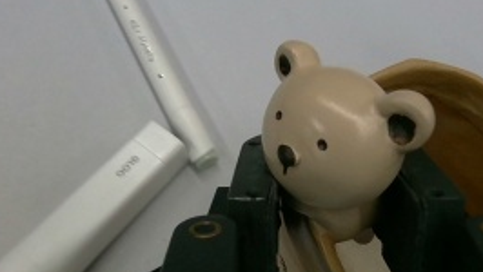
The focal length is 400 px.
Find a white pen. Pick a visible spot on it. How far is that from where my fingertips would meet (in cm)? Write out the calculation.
Where the fingertips would meet: at (322, 162), depth ≈ 11.2 cm
White pen: at (135, 24), depth ≈ 19.7 cm
Ahead = object depth - fingertip depth = 19.7 - 11.2 = 8.5 cm
Right of the fingertips ≈ -8.7 cm
Down from the fingertips ≈ -6.4 cm
Total distance = √(ahead² + right² + down²) = √(8.5² + (-8.7)² + (-6.4)²) = 13.7 cm
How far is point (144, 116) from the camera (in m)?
0.19
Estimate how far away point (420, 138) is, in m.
0.07
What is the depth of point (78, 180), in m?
0.17
